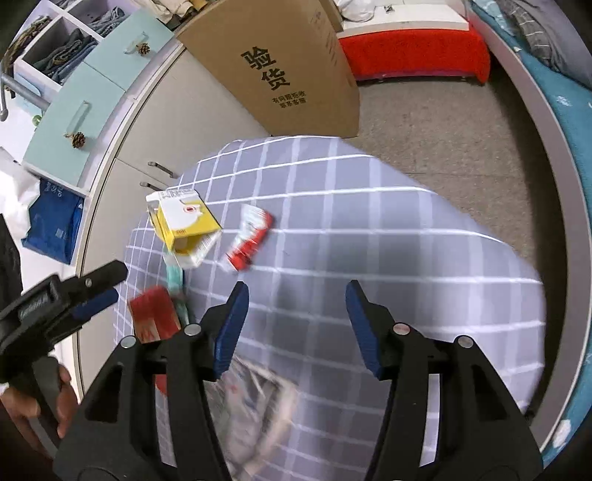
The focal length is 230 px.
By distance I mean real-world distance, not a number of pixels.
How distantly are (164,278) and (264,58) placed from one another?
0.791 m

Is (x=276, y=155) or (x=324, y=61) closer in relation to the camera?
(x=276, y=155)

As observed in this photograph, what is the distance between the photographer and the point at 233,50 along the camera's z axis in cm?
61.2

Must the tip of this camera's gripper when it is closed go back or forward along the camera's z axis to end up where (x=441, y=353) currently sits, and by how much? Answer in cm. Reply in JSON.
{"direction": "back", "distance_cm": 6.9}

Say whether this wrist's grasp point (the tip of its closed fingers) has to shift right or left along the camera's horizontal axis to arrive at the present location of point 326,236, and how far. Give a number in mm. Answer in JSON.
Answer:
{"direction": "right", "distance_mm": 22}

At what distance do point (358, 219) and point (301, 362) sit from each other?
12.0cm

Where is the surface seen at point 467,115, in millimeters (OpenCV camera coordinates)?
(834, -552, 780)

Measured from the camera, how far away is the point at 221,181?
255 millimetres

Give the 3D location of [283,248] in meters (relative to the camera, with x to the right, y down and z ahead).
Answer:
(-0.011, 0.016, 0.191)

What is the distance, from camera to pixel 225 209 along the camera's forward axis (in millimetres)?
239

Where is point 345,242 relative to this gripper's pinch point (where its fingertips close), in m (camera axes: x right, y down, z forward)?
(0.035, -0.026, 0.039)

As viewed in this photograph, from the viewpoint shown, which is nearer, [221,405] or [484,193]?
[221,405]

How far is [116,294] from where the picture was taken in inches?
6.86

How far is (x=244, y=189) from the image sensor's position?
0.233m

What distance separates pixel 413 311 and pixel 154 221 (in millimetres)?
260

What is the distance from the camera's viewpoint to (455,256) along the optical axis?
0.128 metres

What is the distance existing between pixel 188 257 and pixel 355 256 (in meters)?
0.185

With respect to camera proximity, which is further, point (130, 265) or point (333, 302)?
point (130, 265)

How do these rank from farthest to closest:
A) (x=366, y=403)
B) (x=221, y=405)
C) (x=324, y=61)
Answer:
(x=324, y=61), (x=221, y=405), (x=366, y=403)

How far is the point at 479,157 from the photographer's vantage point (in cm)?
72.0

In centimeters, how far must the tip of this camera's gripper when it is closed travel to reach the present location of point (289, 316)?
5.3

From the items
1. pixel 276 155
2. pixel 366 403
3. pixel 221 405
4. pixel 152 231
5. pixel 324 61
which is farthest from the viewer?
pixel 324 61

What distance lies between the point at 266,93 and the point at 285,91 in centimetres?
8.4

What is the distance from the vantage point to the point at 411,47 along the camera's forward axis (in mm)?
727

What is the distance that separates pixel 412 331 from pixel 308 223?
12.9cm

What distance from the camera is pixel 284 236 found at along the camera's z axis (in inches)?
7.66

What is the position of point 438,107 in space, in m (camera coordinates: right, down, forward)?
(0.709, -0.606, 0.861)
